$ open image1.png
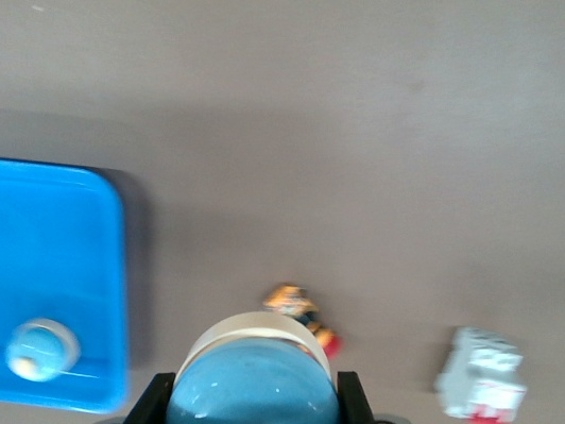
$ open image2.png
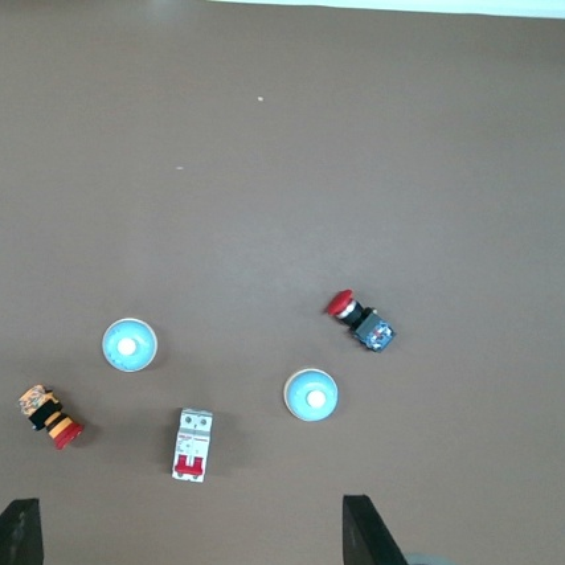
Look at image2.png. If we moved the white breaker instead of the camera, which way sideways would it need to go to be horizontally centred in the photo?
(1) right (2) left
1
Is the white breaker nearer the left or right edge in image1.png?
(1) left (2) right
2
